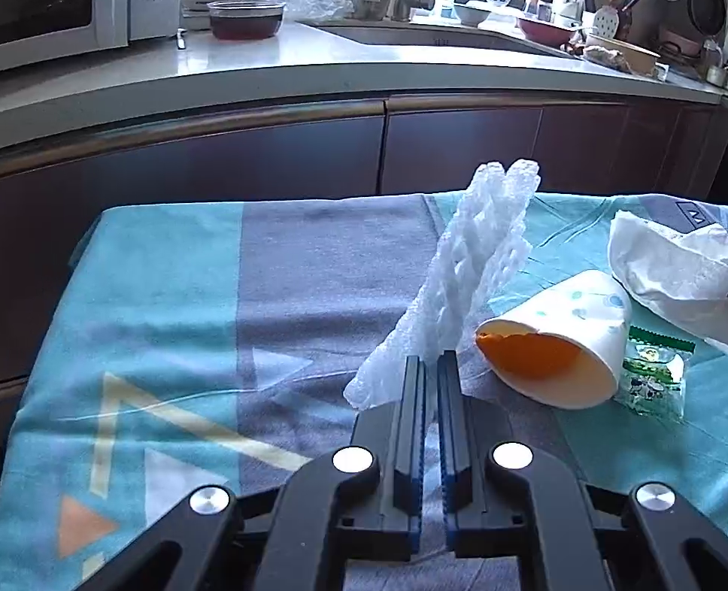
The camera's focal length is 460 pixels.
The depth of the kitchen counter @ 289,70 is 50.5 centimeters.
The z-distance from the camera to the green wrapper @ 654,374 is 24.3 centimeters.
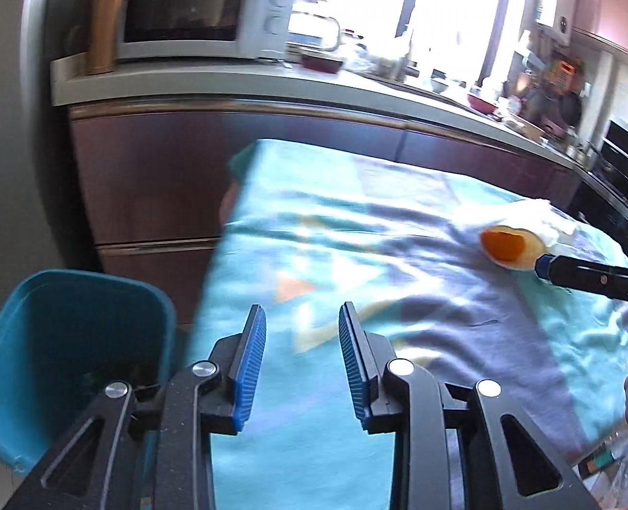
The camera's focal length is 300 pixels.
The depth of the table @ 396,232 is 29.0 centimeters.
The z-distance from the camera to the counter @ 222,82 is 44.0 centimeters.
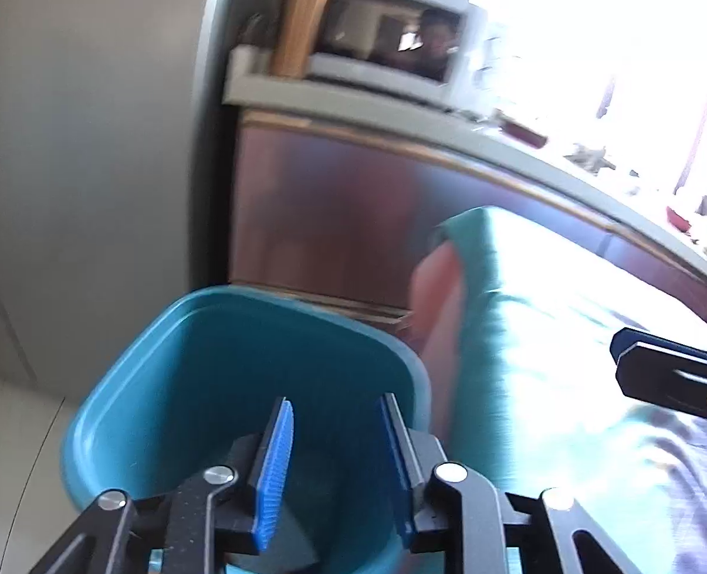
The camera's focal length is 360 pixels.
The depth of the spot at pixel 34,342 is 57.5 centimeters.
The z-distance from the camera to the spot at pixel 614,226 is 59.8 centimeters.
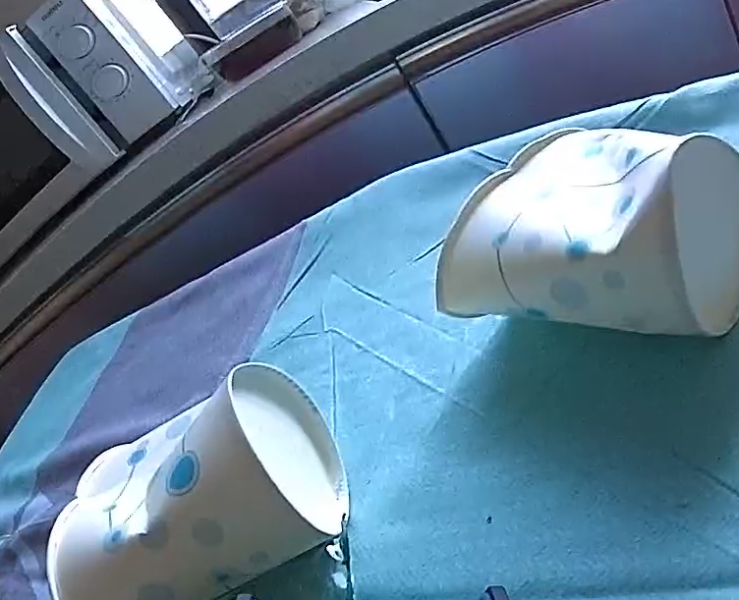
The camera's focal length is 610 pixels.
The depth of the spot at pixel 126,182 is 57.1 centimeters.
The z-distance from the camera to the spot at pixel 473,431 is 17.0 centimeters.
